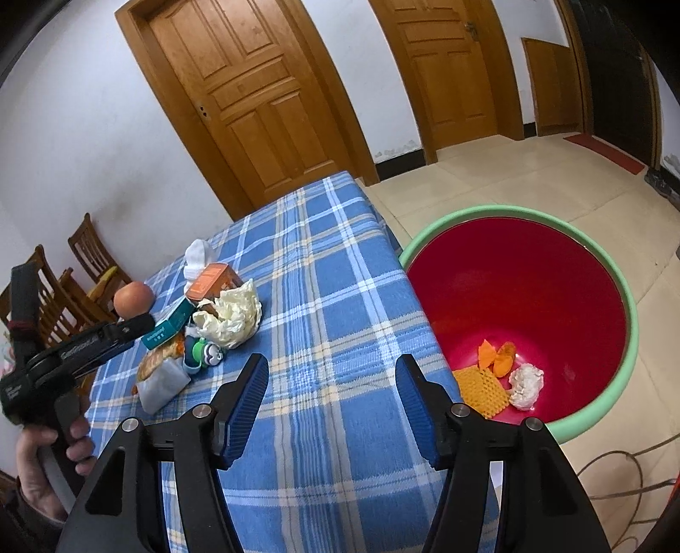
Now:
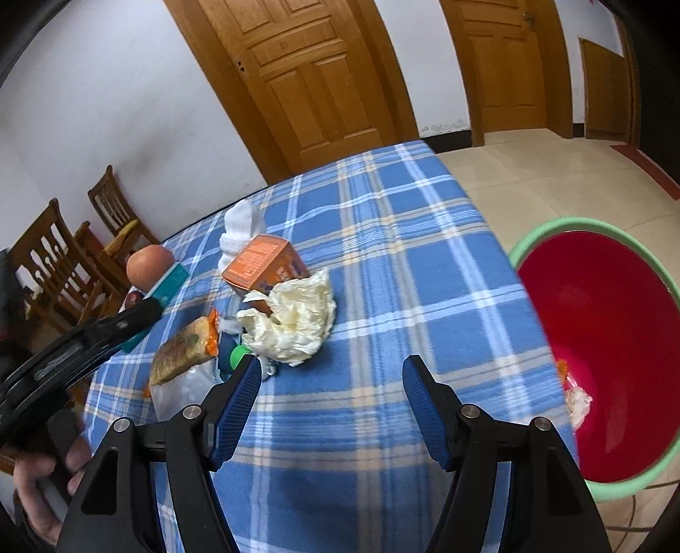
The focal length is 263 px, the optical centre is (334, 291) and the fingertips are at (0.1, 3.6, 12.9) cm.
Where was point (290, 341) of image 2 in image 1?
[225, 326]
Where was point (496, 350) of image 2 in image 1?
[373, 319]
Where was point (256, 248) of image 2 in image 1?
[207, 272]
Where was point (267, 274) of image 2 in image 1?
[214, 289]
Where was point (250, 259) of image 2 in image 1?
[203, 280]
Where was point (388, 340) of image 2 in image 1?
[296, 324]
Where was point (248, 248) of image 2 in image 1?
[203, 273]
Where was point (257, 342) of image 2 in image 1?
[203, 328]
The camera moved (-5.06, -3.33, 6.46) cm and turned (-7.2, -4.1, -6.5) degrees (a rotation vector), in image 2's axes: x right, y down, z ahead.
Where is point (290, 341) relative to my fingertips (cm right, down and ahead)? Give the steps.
Match in image 1: (225, 326)
Lens distortion: small
With the camera's turn undone = (225, 326) rotated by (7.2, 4.1, 6.5) degrees = (246, 281)
Disparity in y = 281 - 341 = -60 px
Pixels from centre = 281 - 291 = -10 px
Depth = (focal length · move down - pixels from centre · move ahead) / disparity = (263 · (-3.33) - (-10) · 6.46) / (-60) = (-875.79 - (-64.6)) / (-60) = -811.19 / (-60) = 13.5 cm
Right of the camera = (x - centre x) · depth / focal length = (290 - 334) · 13.5 / 263 = -2.3 cm
Down from the camera = (y - centre y) · depth / focal length = (341 - 291) · 13.5 / 263 = 2.6 cm
From the fingertips = (right, down, depth) - fingertips = (-2.3, 2.6, 13.5) - (0.1, 3.6, 12.9) = (-2.4, -1.0, 0.6) cm
Would the fingertips close on that exact spot? maybe
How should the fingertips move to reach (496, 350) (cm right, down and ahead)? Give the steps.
Match in image 1: (373, 319)
Lens distortion: too large to triangulate
Estimated depth ≈ 12.6 cm
Right of the camera ≈ 9.2 cm
Down from the camera ≈ 3.3 cm
From the fingertips = (right, down, depth) - fingertips = (9.2, 3.3, 12.6) - (0.1, 3.6, 12.9) = (9.1, -0.3, -0.3) cm
Would the fingertips close on that exact spot? no
